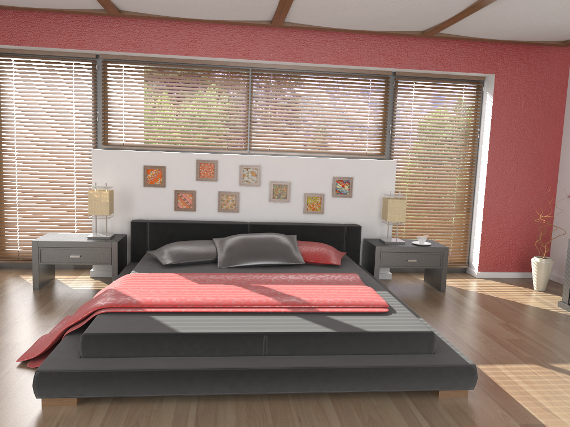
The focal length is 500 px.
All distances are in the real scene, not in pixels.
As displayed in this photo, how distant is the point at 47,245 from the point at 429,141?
3807 mm

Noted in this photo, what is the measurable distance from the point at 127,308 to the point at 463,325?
2438mm

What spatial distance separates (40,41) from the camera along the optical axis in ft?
14.7

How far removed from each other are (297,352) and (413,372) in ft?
1.97

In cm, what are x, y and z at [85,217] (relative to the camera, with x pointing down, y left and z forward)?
(4, 196, 489)

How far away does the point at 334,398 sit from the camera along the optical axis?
254 centimetres

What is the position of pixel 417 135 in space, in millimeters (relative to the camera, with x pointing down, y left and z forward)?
(-813, -1381, 5167)

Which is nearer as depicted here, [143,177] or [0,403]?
[0,403]

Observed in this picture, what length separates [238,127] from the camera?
495 cm

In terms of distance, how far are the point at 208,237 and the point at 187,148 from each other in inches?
38.7

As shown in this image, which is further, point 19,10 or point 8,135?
point 8,135

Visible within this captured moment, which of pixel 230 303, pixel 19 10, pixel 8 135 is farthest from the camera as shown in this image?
pixel 8 135

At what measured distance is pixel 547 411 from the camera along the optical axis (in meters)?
2.49

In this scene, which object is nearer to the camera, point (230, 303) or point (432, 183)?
point (230, 303)

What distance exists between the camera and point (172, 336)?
8.26 ft

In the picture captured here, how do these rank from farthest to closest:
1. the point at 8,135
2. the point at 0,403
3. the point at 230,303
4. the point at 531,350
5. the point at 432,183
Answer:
the point at 432,183 > the point at 8,135 > the point at 531,350 > the point at 230,303 > the point at 0,403

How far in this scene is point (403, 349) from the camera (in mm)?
2666

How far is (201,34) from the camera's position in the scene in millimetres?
4631

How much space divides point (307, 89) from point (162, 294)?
9.37ft

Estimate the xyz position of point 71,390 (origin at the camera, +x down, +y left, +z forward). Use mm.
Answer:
(833, 1002, 2333)

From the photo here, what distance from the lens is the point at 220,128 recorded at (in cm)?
499

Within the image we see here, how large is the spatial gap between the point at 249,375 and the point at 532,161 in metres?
4.10

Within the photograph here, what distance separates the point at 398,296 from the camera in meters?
4.43
